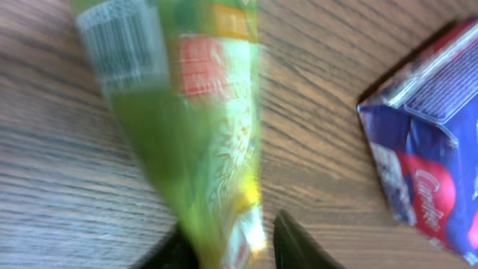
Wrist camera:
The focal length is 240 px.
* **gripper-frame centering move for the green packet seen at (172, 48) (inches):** left: 0.9 and up: 2.5
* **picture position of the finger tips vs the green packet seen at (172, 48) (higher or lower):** lower
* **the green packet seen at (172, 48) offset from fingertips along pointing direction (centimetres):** 1.9
